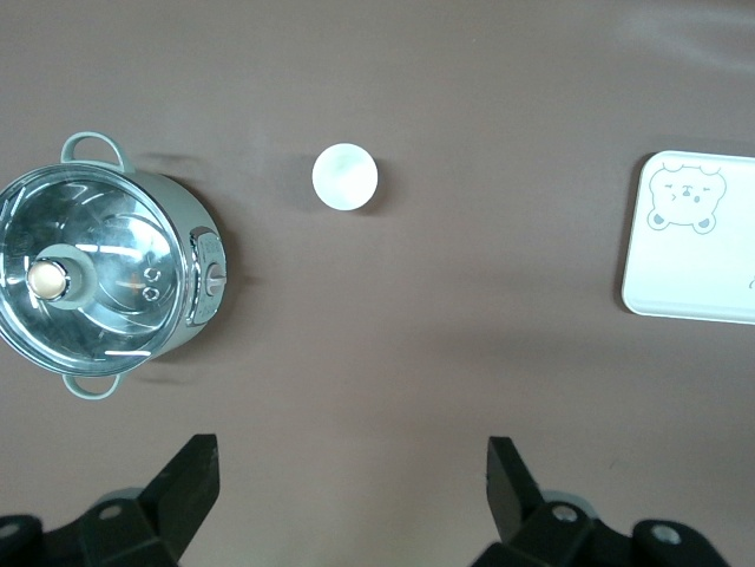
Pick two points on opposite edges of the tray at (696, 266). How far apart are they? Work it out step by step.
Real size ≈ 22.1 cm
Edge pixels: (686, 318), (700, 154)
Size in pixels = √((700 - 686)² + (318 - 154)²) = 165 px
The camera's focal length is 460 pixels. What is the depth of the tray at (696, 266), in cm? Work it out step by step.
Distance from the camera = focal length × real size / size in pixels = 460 × 22.1 / 165 = 61.6 cm
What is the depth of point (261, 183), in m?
0.623
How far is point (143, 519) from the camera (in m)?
0.111
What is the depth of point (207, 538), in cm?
70.3
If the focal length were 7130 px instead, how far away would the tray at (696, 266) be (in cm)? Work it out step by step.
Distance from the camera = focal length × real size / size in pixels = 7130 × 22.1 / 165 = 955.0 cm
